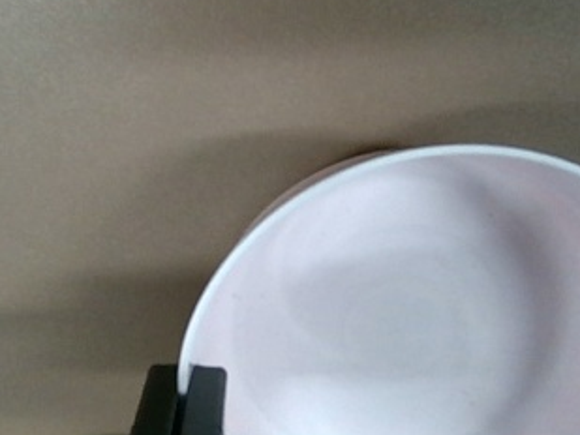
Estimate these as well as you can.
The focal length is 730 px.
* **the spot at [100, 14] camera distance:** 16.4 cm
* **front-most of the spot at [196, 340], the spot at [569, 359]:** the spot at [196, 340]
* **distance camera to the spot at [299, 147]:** 17.7 cm
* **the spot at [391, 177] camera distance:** 17.9 cm
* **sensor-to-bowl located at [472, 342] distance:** 19.7 cm
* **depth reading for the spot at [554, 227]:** 17.8 cm
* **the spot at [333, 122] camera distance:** 17.6 cm
